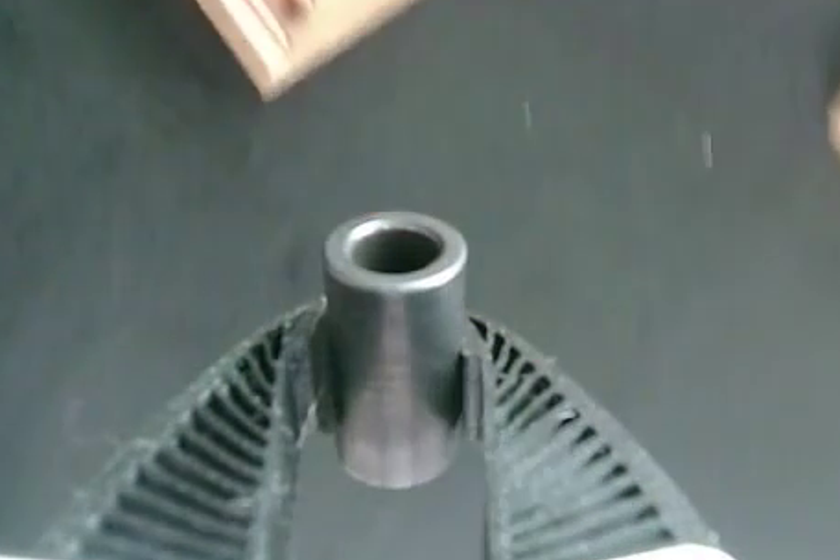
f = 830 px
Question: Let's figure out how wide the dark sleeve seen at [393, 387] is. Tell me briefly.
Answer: Approximately 0.8 inches.

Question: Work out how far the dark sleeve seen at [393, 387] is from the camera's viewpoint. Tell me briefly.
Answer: Somewhere near 4.7 inches.

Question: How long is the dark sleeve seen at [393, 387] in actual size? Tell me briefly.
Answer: I make the dark sleeve seen at [393, 387] about 1.7 inches.

